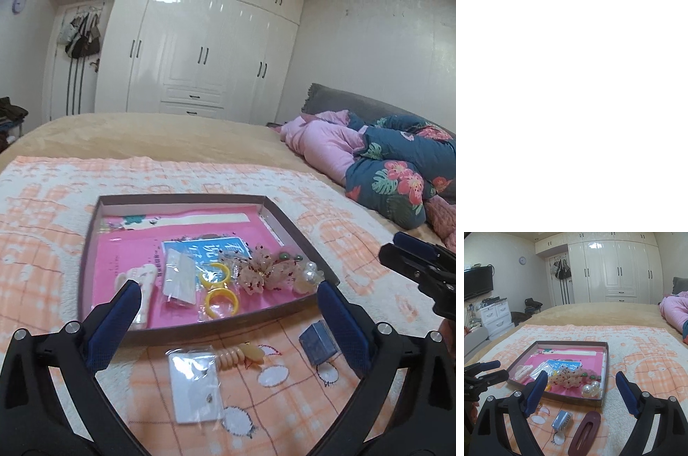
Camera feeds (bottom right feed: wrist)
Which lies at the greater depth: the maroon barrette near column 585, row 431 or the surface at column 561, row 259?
the surface at column 561, row 259
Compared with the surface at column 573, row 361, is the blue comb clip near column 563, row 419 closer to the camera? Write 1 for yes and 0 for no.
1
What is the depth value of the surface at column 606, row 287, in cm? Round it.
220 centimetres
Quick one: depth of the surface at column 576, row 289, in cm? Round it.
242 centimetres
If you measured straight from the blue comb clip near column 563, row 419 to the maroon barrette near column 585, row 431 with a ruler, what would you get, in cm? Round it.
5 centimetres
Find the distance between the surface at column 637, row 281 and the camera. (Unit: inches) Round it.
74 inches
